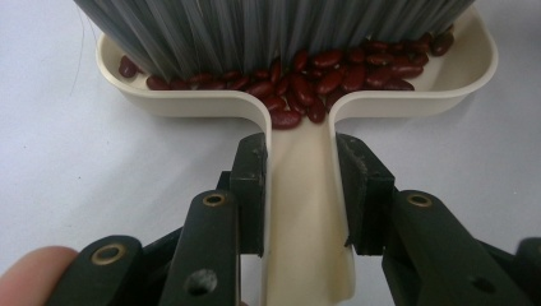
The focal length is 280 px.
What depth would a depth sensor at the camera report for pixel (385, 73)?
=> 11.6 cm
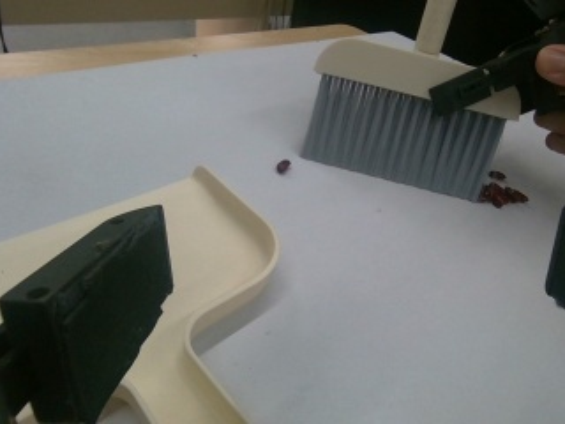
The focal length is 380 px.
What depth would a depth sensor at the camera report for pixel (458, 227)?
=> 26.9 cm
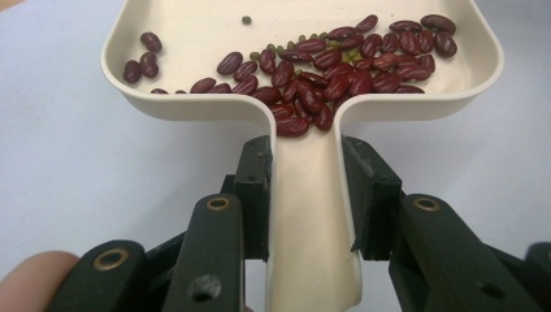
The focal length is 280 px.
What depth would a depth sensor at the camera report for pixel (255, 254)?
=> 7.4 cm
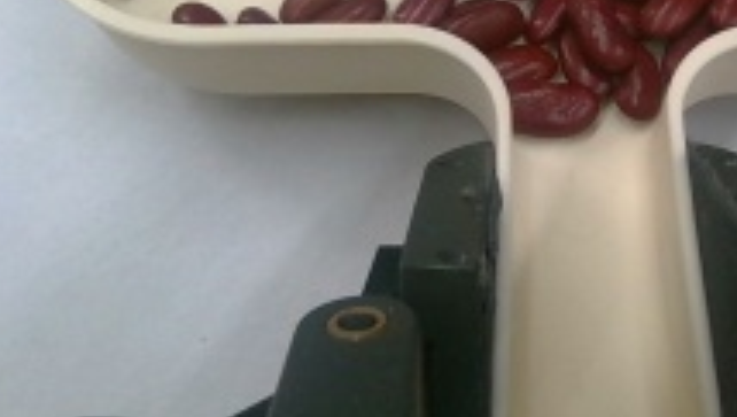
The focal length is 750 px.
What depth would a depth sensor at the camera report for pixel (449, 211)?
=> 8.1 cm
